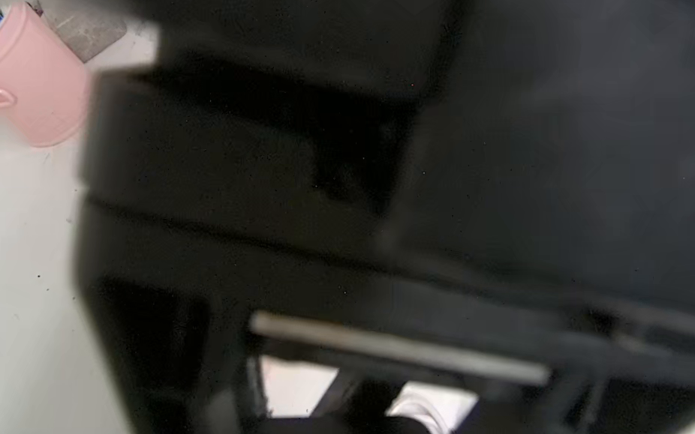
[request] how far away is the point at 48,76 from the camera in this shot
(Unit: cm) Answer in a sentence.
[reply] The camera is 42.0 centimetres from the point at 48,76.
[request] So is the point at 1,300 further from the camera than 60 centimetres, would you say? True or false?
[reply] false
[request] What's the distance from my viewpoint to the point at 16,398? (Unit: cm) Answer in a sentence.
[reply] Its depth is about 37.4 centimetres.
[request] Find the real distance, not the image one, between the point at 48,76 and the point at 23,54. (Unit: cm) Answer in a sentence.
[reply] I'd say 2.9 centimetres.
